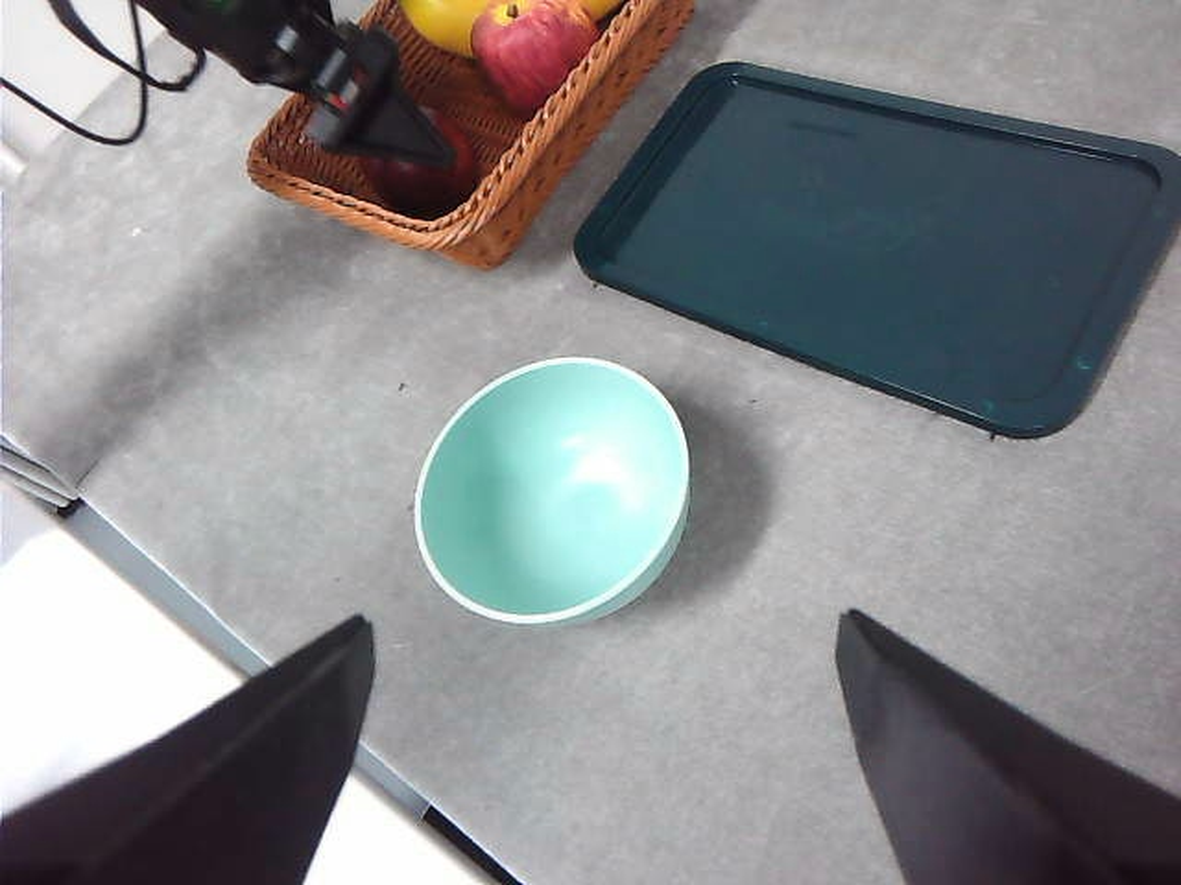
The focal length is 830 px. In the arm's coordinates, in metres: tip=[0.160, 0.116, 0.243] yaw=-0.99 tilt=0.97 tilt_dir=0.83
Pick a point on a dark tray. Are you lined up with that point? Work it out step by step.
Dark tray: pixel (888, 242)
Where the gripper would land if lowered vertically: (810, 834)
Offset right in the image ≈ 0.070 m
Offset up in the image ≈ 0.260 m
Image right, in the arm's axes = (cos(yaw), sin(yaw)) = (cos(-0.99), sin(-0.99)) = (0.549, -0.836)
Image up, in the arm's axes = (-sin(yaw), cos(yaw)) = (0.836, 0.549)
Move = offset right * image right + offset up * image up = 0.070 * (0.549, -0.836) + 0.260 * (0.836, 0.549) = (0.256, 0.084) m
Target = tip + move = (0.160, 0.116) + (0.256, 0.084) = (0.416, 0.200) m
Distance to move = sqrt(0.256^2 + 0.084^2) = 0.269 m
Lined up (within 0.02 m)? 0.269 >= 0.02, so no
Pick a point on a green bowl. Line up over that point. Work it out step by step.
Green bowl: pixel (552, 489)
Where the gripper would land if lowered vertically: (810, 834)
Offset right in the image ≈ -0.100 m
Offset up in the image ≈ 0.150 m
Image right, in the arm's axes = (cos(yaw), sin(yaw)) = (cos(-0.99), sin(-0.99)) = (0.549, -0.836)
Image up, in the arm's axes = (-sin(yaw), cos(yaw)) = (0.836, 0.549)
Move = offset right * image right + offset up * image up = -0.100 * (0.549, -0.836) + 0.150 * (0.836, 0.549) = (0.070, 0.166) m
Target = tip + move = (0.160, 0.116) + (0.070, 0.166) = (0.230, 0.282) m
Distance to move = sqrt(0.070^2 + 0.166^2) = 0.180 m
Already lined up (within 0.02 m)? 0.180 >= 0.02, so no
